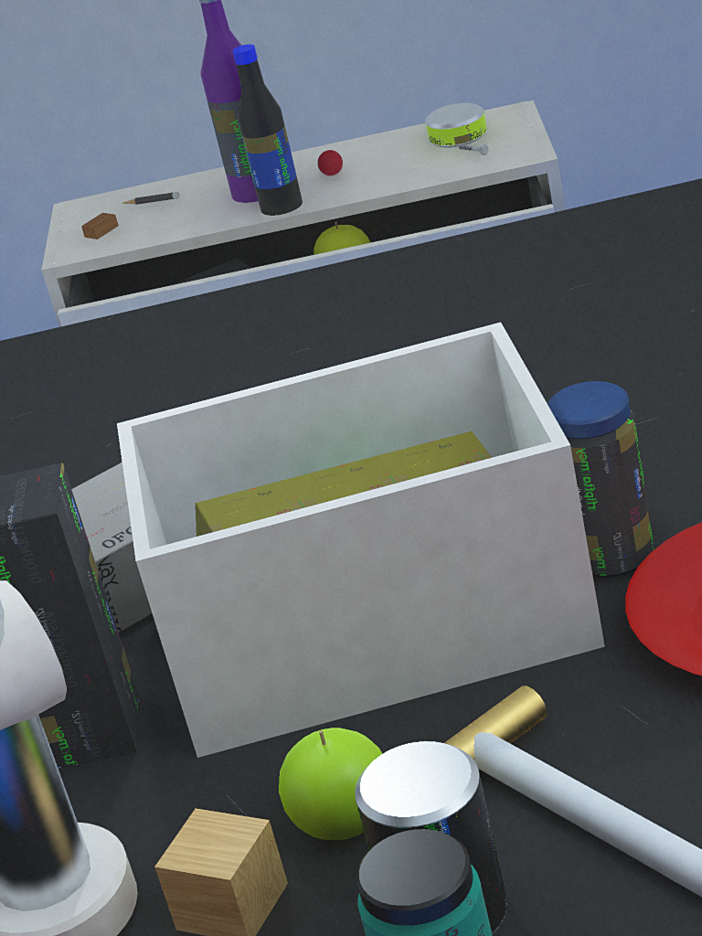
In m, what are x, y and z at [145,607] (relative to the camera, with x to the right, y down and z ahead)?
(-0.162, 0.110, 1.540)

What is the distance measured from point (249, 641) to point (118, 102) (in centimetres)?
244.2

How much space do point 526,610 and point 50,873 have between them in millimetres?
378

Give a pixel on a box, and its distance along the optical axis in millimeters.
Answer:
[69,616], 1334 millimeters

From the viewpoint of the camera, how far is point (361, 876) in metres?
1.077

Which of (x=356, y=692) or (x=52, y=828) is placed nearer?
(x=52, y=828)

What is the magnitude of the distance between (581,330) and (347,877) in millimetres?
718

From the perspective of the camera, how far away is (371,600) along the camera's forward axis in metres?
1.338

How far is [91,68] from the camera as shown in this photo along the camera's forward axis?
358.1 centimetres

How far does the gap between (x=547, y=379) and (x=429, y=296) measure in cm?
23.4

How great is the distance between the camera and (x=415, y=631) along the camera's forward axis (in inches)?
53.42

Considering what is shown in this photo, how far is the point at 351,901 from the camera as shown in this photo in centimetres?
122.2

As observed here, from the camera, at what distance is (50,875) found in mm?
1213

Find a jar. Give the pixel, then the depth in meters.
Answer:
(607, 474), 1.409 meters

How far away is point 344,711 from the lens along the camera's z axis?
1.380 meters

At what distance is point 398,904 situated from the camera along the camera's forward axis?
3.453 feet

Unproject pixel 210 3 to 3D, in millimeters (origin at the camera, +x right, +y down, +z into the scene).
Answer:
(-189, -625, 2621)

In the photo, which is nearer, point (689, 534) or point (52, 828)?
point (52, 828)

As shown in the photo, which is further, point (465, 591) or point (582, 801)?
point (465, 591)
